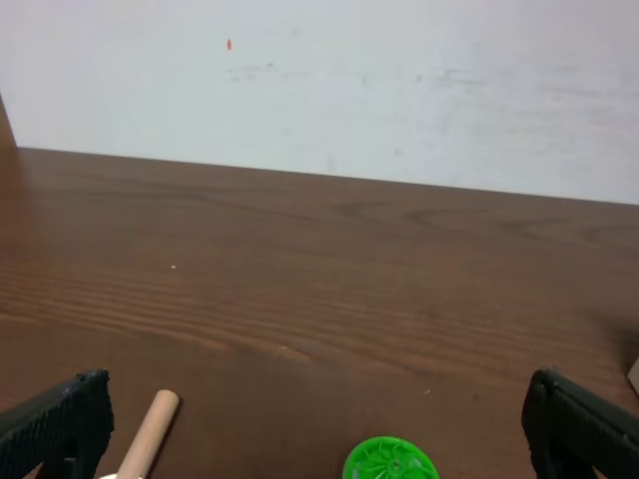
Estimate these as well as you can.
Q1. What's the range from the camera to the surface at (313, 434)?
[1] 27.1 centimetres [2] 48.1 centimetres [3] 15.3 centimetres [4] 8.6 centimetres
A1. [1] 27.1 centimetres

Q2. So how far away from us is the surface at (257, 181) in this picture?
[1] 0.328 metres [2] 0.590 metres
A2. [2] 0.590 metres

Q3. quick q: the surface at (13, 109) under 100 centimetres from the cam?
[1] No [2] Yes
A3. [2] Yes

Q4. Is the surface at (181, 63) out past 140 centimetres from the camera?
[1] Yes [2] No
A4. [2] No

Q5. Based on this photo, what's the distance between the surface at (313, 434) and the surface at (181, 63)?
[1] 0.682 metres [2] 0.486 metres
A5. [2] 0.486 metres

